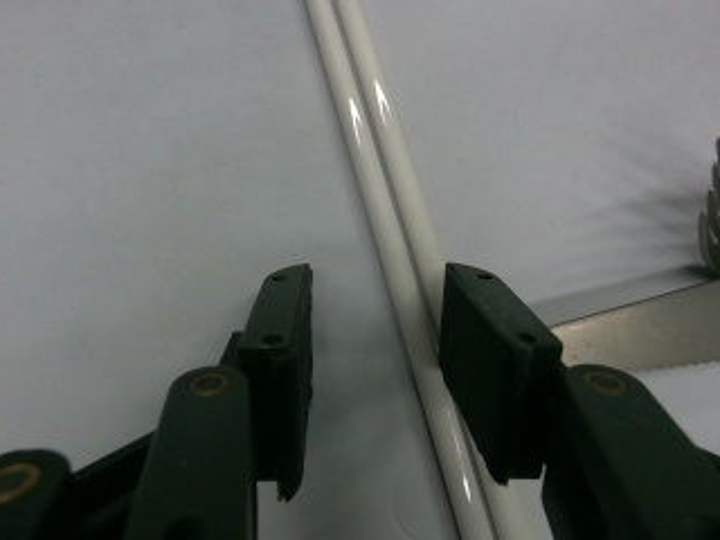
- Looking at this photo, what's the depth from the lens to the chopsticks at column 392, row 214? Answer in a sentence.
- The chopsticks at column 392, row 214 sits 4.4 in from the camera.
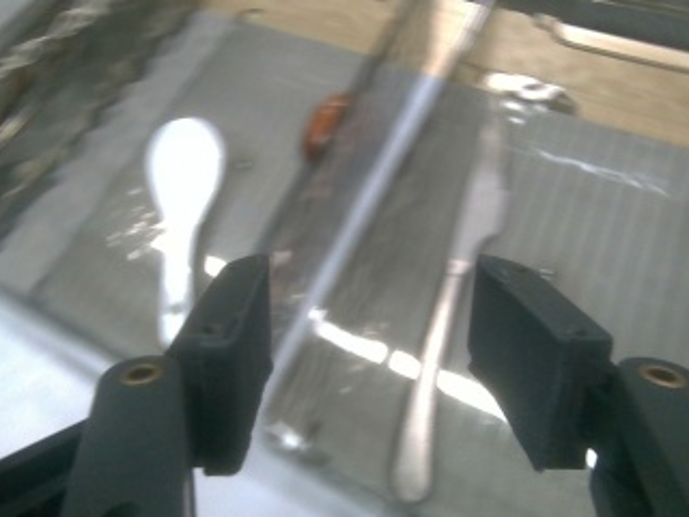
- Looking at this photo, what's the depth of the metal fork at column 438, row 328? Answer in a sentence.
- The metal fork at column 438, row 328 sits 9.3 in from the camera.
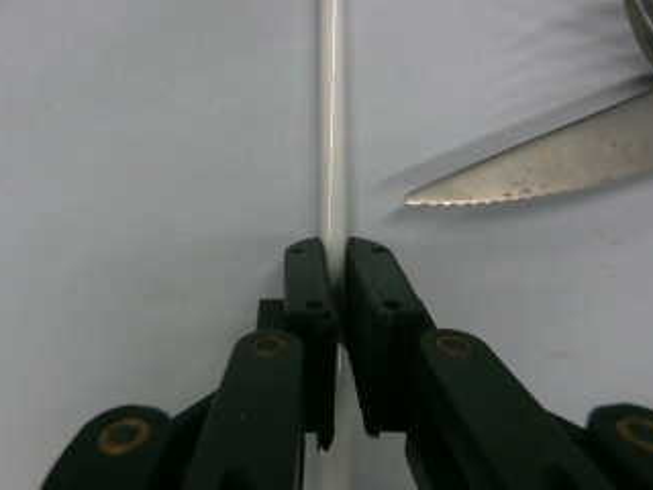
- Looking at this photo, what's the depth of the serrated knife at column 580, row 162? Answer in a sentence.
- The serrated knife at column 580, row 162 sits 4.0 in from the camera.
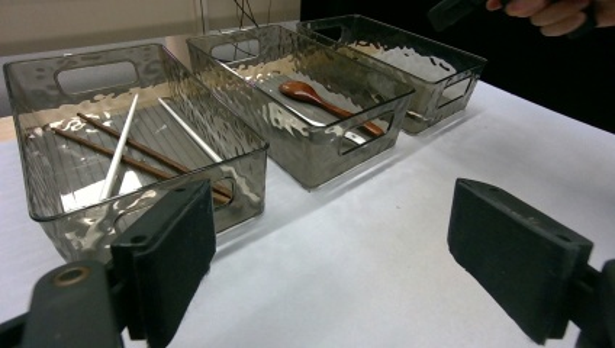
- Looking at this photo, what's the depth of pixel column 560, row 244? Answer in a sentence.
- Pixel column 560, row 244 sits 2.5 in from the camera.
